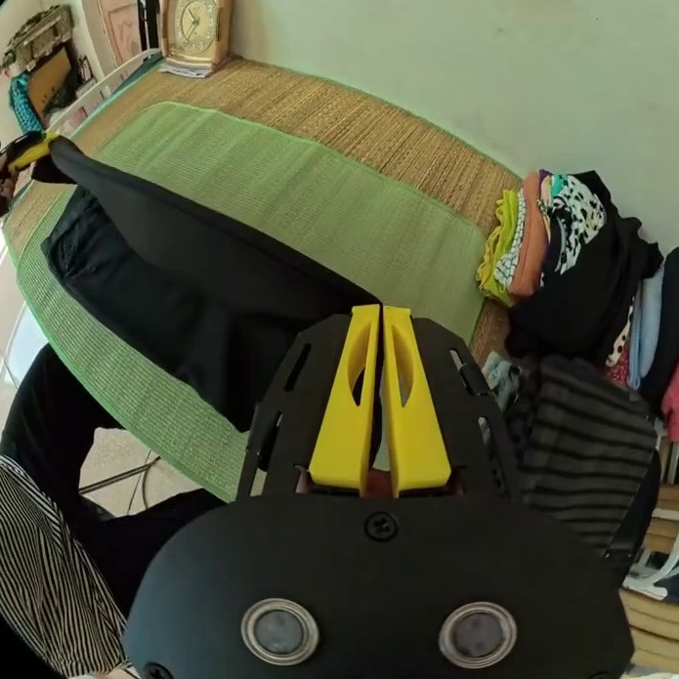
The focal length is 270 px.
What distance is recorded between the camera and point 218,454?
1.307 feet

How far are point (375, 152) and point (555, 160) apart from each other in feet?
1.410

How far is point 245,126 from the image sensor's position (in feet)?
1.693

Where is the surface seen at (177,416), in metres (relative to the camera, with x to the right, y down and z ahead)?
(-0.266, 0.127, 0.403)

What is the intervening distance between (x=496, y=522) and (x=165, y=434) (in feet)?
1.610

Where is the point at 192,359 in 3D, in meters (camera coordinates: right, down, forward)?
(-0.230, 0.033, 0.403)

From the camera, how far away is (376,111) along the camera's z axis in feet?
1.762

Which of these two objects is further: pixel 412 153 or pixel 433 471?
pixel 412 153

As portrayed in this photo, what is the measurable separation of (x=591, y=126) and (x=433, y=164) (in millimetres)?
371

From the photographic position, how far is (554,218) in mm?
340

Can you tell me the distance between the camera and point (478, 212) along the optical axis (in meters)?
0.499

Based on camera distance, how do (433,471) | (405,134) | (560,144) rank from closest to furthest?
(433,471) → (560,144) → (405,134)

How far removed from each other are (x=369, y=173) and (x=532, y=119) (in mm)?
391

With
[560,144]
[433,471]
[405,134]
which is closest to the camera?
[433,471]

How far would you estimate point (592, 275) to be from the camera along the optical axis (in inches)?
11.50

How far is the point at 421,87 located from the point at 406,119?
0.306 ft

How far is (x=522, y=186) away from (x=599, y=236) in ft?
1.048

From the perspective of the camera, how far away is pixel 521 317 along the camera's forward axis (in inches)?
13.60

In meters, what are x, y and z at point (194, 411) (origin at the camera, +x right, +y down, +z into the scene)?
(-0.233, 0.116, 0.407)

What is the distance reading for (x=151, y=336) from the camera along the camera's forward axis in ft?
1.337

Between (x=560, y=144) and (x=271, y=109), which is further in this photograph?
(x=271, y=109)

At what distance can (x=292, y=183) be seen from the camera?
19.25 inches

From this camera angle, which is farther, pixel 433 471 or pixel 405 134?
pixel 405 134
